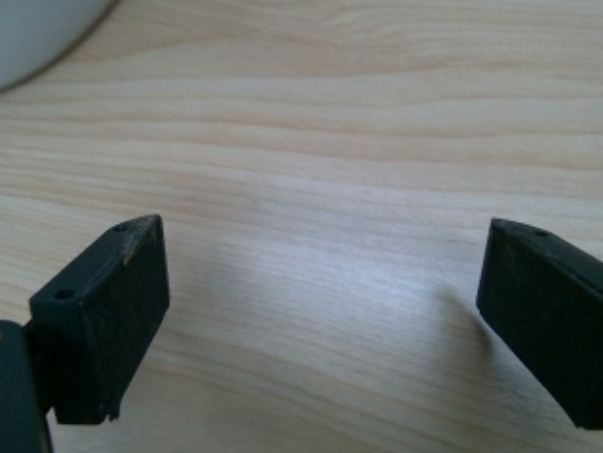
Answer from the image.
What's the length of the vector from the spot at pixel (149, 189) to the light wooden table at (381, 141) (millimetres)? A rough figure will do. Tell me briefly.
They're about 75 mm apart.
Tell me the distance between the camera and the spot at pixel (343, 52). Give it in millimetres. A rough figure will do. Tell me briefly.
155 mm.
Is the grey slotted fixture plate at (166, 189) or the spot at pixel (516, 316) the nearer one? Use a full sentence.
I'd need a view that shows the grey slotted fixture plate, and this one doesn't.
